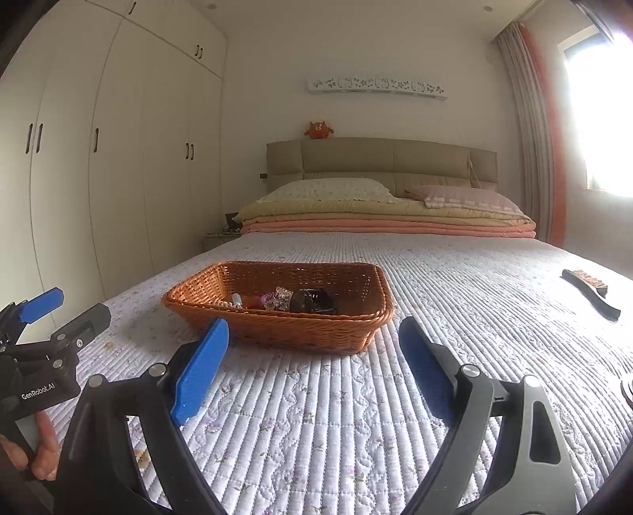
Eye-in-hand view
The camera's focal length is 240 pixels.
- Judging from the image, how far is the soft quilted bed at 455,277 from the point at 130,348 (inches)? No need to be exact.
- In the real scene, the soft quilted bed at 455,277 and the point at 130,348 are separated by 25 in, point to point.
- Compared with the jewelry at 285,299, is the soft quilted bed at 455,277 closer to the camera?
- nope
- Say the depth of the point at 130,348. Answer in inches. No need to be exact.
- The point at 130,348 lies at roughly 10 in from the camera.
